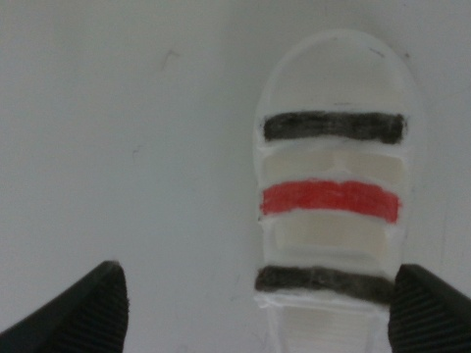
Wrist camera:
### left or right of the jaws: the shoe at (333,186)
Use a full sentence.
Horizontally, the shoe at (333,186) is offset from the gripper to the right.

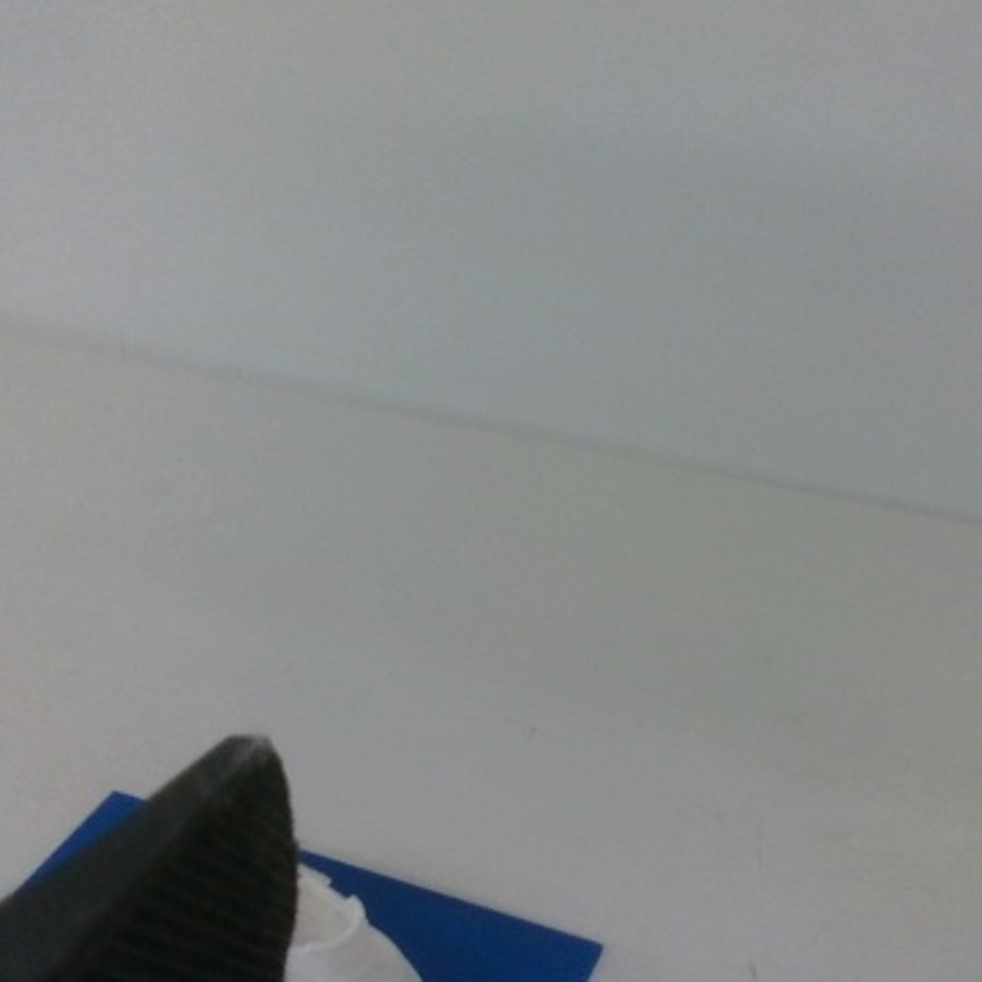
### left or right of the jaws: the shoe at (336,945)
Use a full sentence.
Horizontally, the shoe at (336,945) is offset from the gripper to the left.

